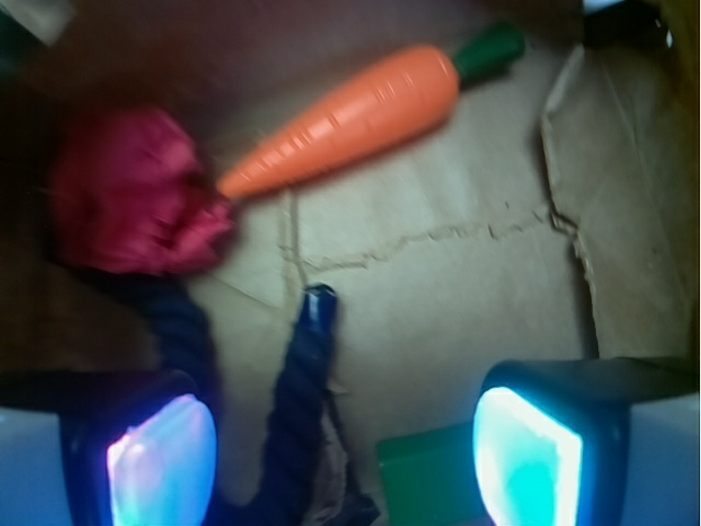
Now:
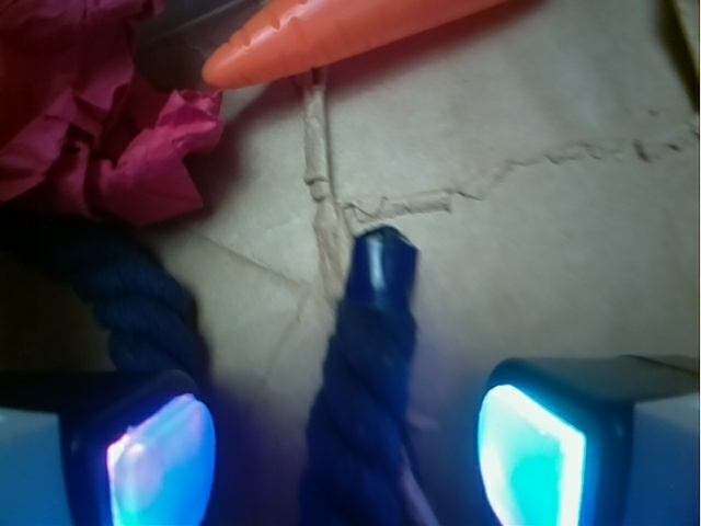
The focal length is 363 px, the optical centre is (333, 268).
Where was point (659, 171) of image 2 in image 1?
[504, 245]
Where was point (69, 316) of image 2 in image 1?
[129, 323]
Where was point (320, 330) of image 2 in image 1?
[284, 336]
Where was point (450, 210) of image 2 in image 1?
[366, 267]
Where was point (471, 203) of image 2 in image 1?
[379, 263]
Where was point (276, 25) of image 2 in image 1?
[264, 166]
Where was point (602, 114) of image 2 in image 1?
[470, 207]
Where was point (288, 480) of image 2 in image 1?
[264, 423]
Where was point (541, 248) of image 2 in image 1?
[419, 292]
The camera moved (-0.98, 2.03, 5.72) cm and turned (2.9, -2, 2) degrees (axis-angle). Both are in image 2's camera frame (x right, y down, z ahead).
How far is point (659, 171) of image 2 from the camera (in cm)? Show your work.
Same point in image 1: (504, 245)
Lens distortion: too large to triangulate
Estimated depth ≈ 8.4 cm
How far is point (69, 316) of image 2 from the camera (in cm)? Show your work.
Same point in image 1: (129, 323)
Lens distortion: too large to triangulate
Estimated depth ≈ 8.8 cm
